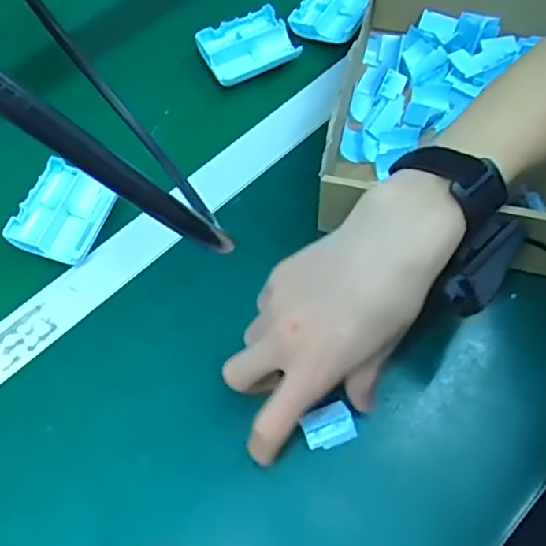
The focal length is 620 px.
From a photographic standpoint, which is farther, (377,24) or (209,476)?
(377,24)

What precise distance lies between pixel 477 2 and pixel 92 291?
0.401 m

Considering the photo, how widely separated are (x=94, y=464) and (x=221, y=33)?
1.259 feet

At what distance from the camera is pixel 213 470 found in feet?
1.455

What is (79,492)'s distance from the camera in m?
0.427

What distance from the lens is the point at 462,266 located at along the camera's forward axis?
36.8cm

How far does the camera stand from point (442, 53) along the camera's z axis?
533 millimetres

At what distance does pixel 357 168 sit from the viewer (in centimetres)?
51.2

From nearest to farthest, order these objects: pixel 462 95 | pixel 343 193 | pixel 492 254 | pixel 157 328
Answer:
pixel 492 254 < pixel 343 193 < pixel 157 328 < pixel 462 95

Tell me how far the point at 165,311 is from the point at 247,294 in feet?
0.207

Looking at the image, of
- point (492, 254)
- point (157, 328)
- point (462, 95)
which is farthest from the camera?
point (462, 95)

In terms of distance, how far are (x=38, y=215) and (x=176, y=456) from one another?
21.1 centimetres

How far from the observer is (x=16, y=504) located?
0.412m

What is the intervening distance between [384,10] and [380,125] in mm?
121

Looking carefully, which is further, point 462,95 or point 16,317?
point 462,95

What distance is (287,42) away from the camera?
0.564 m

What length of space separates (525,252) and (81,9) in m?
0.773

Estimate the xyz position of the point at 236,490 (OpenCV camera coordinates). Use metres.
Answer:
(-0.025, 0.149, 0.440)

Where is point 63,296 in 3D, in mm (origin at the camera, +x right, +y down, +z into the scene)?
(-156, 17, 462)

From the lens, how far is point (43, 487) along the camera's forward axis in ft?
1.383

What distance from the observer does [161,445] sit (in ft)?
1.477

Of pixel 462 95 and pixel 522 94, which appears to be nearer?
pixel 522 94

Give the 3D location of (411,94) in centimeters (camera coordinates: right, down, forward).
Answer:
(11.9, -15.3, 53.1)
